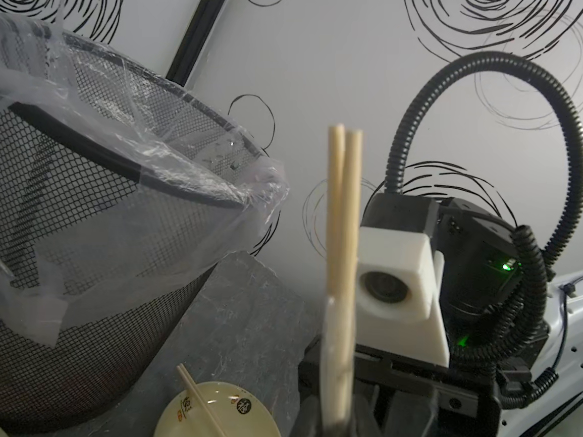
Input: Distance of pixel x=571, y=89 from the lens? Roughly is fine. Spell it out.
Output: fifty-five centimetres
Input: Determine the additional camera distance of pixel x=2, y=214 over pixel x=339, y=306. Roughly is fine. Spell it out.
Output: sixteen centimetres
Input: Taking 3 centimetres as the threshold, is pixel x=346, y=412 beyond it from the camera?
Output: yes
Input: In this picture, how far from the camera is pixel x=546, y=434? Roughly is fine. Spell it out.
Output: sixty-two centimetres
Input: What's the camera's distance to pixel x=168, y=127? Roughly is fine. Spell it out.
Output: forty-one centimetres
